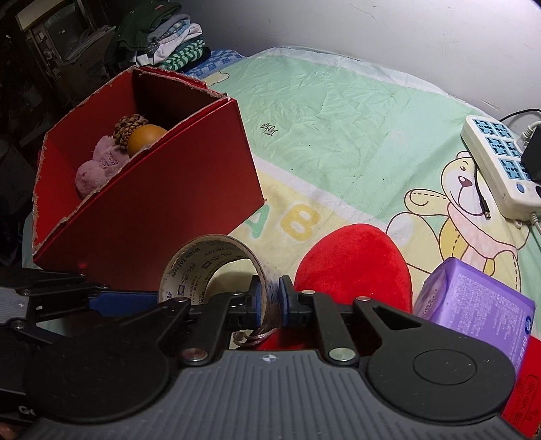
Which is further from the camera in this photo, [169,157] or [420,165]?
[420,165]

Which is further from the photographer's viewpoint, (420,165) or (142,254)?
(420,165)

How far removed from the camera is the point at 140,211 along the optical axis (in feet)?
0.53

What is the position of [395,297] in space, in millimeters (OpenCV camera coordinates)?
(64, 40, 115)

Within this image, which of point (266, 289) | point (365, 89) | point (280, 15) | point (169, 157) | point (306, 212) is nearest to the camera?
point (266, 289)

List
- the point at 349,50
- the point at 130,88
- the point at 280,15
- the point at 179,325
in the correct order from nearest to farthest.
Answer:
the point at 179,325, the point at 130,88, the point at 349,50, the point at 280,15

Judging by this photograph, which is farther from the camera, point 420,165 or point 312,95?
point 312,95

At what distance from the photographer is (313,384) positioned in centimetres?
4.6

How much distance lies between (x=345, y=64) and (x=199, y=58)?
16.19 inches

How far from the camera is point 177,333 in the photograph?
70 millimetres

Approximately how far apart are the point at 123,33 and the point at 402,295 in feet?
2.28

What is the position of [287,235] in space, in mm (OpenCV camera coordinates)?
(15, 14, 238)

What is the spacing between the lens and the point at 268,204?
262mm

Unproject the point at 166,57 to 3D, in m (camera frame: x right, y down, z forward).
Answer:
(-0.256, -0.399, 0.485)

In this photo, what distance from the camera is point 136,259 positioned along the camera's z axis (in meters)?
0.18

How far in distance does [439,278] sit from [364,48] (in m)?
0.47

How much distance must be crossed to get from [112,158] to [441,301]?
392mm

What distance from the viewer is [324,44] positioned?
0.46 meters

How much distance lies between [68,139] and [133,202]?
280mm

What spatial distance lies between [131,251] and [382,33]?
0.52 m

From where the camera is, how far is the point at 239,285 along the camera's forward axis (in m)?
0.20

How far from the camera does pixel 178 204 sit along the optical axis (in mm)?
183

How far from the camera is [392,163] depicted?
26.3 cm
